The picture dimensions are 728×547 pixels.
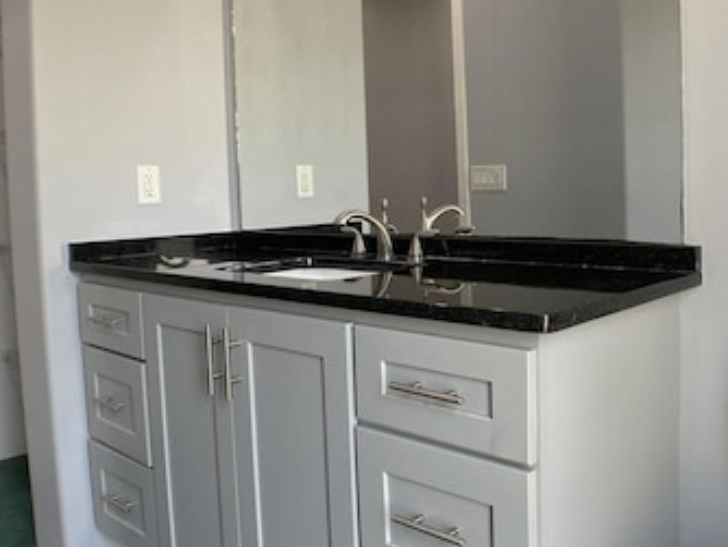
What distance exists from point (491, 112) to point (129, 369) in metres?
1.15

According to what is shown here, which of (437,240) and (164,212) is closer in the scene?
(437,240)

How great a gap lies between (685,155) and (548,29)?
1.56ft

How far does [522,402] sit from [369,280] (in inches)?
22.8

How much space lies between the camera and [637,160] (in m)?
1.43

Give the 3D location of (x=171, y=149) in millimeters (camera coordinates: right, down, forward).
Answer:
(-575, -383, 2245)

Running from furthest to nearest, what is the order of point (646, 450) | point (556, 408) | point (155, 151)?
1. point (155, 151)
2. point (646, 450)
3. point (556, 408)

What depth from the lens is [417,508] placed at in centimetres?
125

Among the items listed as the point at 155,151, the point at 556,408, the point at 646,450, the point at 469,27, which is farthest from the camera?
the point at 155,151

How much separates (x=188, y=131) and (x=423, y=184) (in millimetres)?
814

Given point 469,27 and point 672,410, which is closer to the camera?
point 672,410

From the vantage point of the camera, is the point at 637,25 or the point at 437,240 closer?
the point at 637,25

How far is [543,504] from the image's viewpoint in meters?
1.07

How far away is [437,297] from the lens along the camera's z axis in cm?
126

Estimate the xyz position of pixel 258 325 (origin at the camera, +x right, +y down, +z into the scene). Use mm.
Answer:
(-209, 105, 1515)

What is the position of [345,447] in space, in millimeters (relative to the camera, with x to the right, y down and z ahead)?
(-27, 320, 1350)

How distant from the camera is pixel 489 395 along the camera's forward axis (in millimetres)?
1099

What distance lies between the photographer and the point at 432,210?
1881mm

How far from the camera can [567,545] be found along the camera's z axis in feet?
3.69

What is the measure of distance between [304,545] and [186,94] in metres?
1.41

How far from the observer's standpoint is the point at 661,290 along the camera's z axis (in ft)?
4.04

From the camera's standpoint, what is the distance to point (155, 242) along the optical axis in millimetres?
2219

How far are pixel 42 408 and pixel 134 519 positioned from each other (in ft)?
1.43
